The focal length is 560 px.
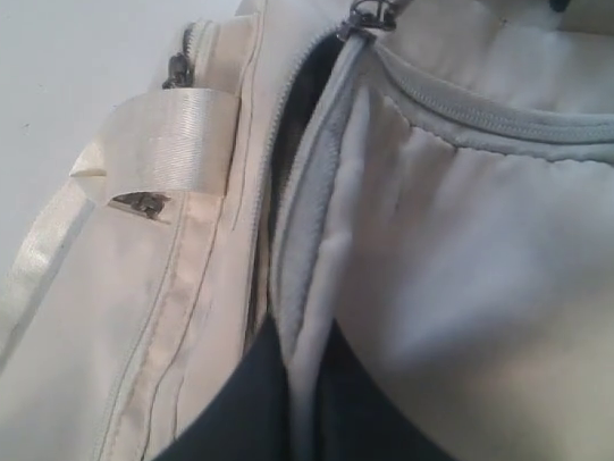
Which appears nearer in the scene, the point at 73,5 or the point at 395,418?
the point at 395,418

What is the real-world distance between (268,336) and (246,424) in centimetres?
2.8

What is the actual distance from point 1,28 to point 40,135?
5.43 inches

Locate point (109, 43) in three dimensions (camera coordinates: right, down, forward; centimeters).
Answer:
(-15.6, -14.8, 43.4)

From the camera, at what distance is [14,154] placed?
389 millimetres

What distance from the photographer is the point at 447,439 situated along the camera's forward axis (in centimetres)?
17.6

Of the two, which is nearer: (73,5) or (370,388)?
(370,388)

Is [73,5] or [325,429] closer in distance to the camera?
[325,429]

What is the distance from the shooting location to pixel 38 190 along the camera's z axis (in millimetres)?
372

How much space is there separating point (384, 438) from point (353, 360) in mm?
23

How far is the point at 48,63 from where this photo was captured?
431mm

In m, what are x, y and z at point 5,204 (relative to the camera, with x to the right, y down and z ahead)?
(-0.202, -0.017, 0.370)

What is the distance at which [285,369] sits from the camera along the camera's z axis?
93 millimetres

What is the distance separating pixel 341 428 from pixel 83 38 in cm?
44.7

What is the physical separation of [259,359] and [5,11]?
1.640 ft

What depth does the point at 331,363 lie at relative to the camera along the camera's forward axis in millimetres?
94

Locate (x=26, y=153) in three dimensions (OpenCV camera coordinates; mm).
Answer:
(-197, -54, 389)

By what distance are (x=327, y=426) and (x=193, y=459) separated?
1.9cm

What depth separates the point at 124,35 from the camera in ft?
1.431

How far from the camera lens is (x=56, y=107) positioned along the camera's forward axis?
1.334ft

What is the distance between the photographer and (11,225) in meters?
0.360
